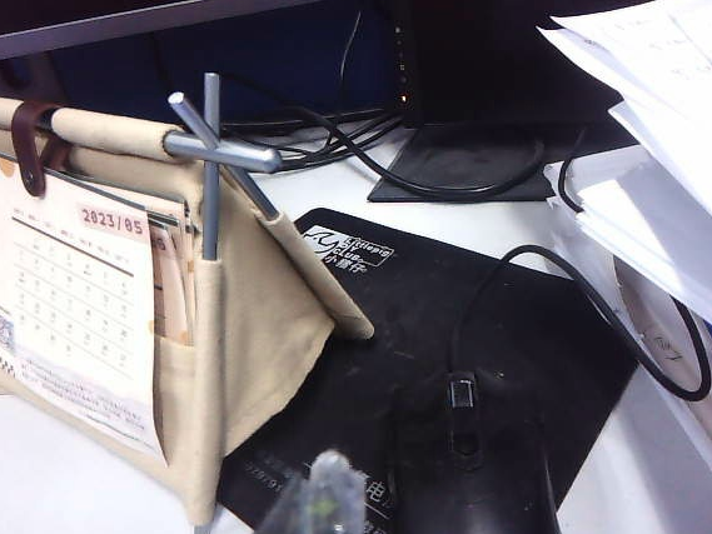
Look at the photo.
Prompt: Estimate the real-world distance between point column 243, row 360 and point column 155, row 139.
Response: 8.8cm

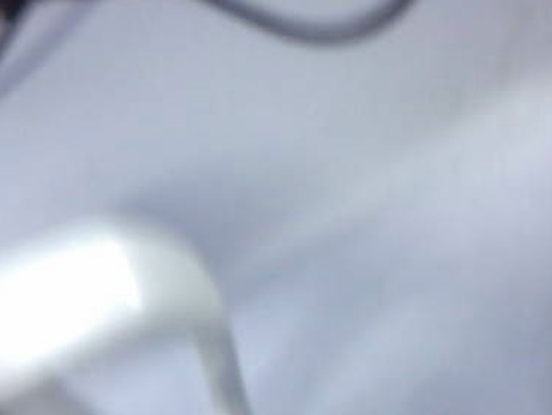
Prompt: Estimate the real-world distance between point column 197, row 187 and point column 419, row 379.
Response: 8.8cm

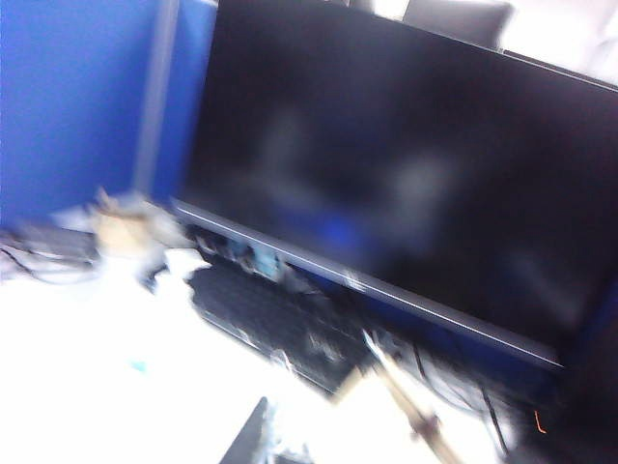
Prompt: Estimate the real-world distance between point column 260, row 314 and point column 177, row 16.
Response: 56.9cm

